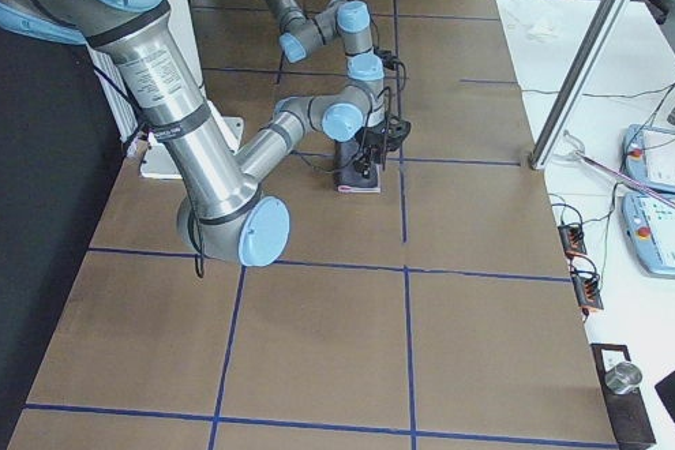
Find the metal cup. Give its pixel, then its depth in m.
(622, 378), 1.078 m
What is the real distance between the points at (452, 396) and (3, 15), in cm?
98.7
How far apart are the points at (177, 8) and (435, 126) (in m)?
0.820
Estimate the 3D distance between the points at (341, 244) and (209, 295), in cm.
35.2
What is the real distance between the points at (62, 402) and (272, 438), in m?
0.442
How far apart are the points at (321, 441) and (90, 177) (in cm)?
102.5
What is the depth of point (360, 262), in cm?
124.8
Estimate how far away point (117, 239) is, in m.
1.285
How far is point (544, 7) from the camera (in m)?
2.161
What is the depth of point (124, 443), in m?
0.992
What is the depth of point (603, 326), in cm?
126.3
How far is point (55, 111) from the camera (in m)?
1.226
